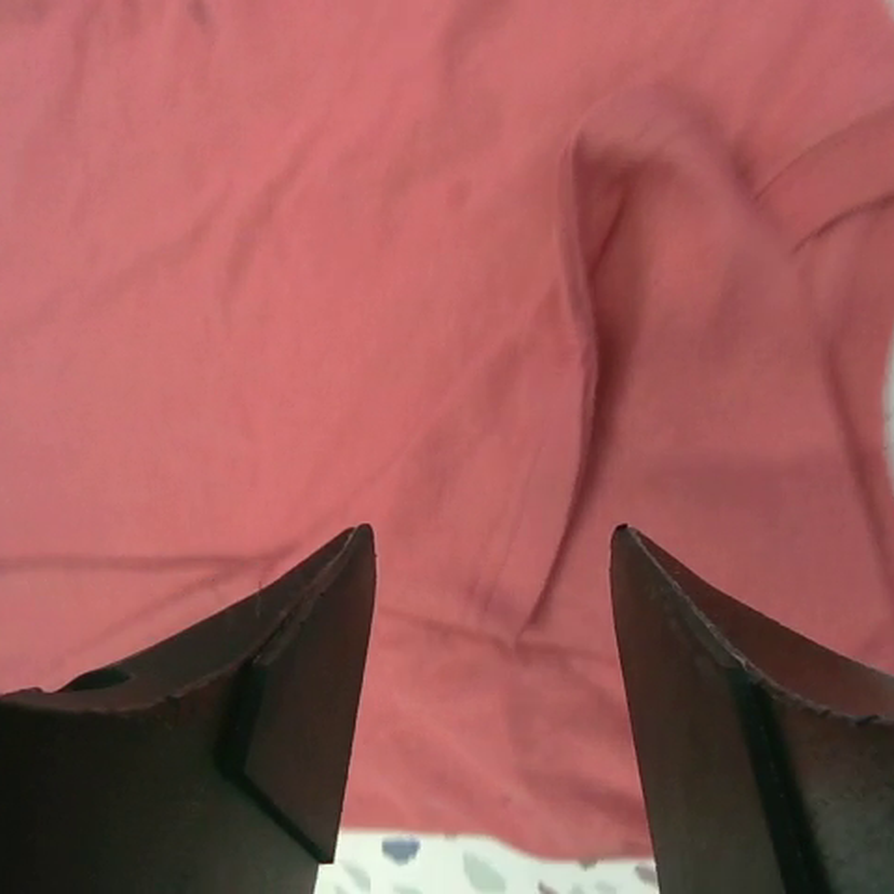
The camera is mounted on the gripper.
**I want to know how far the salmon-red cloth t-shirt at (492,280) is from the camera. Use inches. No need to be exact.**
That's 9 inches.

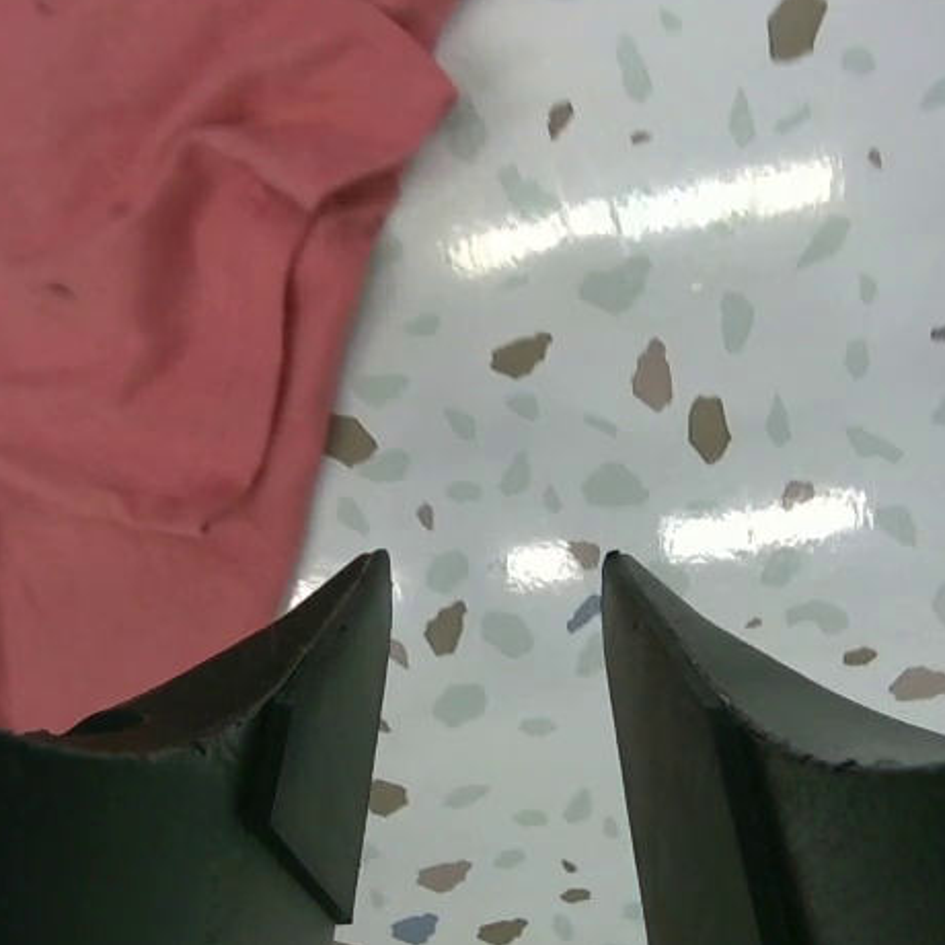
**I want to know how far the cloth at (111,192) is from the camera. Use inches. No need to be exact.**
That's 9 inches.

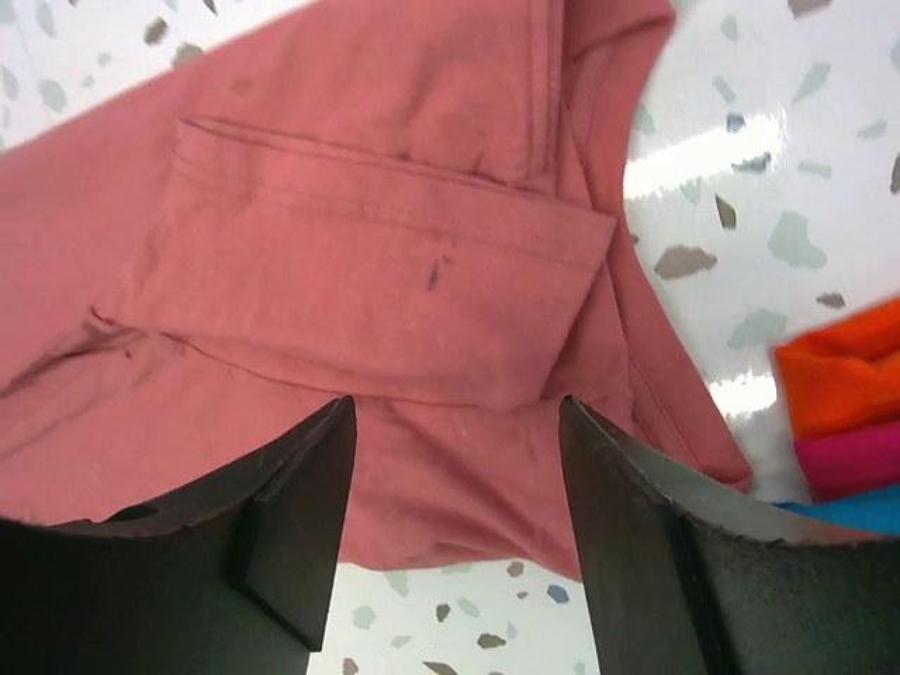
**I want to know how far the cloth at (838,369) is from the camera. Use inches. No need to be exact.**
That's 7 inches.

